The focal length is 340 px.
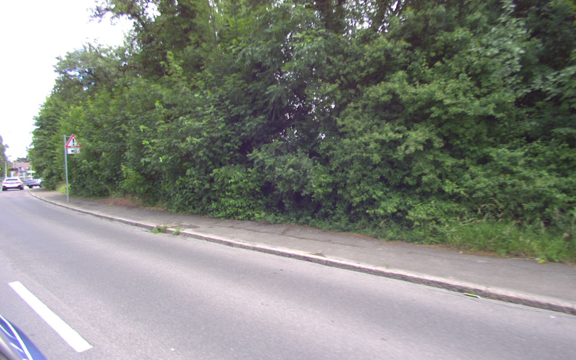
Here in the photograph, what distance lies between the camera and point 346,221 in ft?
27.2

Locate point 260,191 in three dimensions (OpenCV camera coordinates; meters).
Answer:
(-0.83, 0.34, 9.96)

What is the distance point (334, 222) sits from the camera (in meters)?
8.35

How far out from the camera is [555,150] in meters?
5.78

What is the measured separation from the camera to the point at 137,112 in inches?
597

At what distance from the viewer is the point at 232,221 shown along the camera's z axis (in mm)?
9767

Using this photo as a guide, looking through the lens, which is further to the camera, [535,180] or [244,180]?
[244,180]

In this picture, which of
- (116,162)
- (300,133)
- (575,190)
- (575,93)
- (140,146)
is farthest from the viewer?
(116,162)

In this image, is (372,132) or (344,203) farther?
(344,203)

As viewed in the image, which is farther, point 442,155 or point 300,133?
point 300,133

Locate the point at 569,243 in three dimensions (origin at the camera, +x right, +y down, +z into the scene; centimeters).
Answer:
(435, 96, 525)

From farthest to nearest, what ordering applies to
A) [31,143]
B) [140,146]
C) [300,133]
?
[31,143] → [140,146] → [300,133]

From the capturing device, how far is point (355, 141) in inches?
289

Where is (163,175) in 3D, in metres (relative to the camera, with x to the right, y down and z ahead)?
(-5.12, -0.20, 13.67)

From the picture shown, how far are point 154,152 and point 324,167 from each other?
618 centimetres

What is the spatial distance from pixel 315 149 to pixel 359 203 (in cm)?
247

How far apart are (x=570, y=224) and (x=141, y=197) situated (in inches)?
544

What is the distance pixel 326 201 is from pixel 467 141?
3.37 meters

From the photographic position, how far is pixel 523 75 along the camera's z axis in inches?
244

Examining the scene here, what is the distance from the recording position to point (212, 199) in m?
10.9

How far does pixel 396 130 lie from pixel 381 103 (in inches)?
34.3

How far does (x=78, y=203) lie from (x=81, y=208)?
3003 mm

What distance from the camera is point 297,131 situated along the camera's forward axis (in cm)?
955
